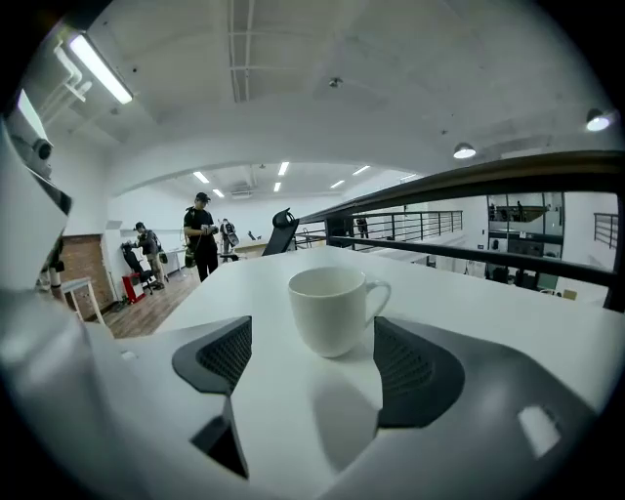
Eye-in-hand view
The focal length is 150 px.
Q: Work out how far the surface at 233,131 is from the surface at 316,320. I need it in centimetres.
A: 307.8 cm
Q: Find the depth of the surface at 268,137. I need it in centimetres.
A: 219.3 cm
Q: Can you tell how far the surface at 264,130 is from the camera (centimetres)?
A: 213.2 cm
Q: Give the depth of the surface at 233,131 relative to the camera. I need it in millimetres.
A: 1964 mm
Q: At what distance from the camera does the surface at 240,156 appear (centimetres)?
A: 213.7 cm
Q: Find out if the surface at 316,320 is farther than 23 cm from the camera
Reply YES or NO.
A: NO
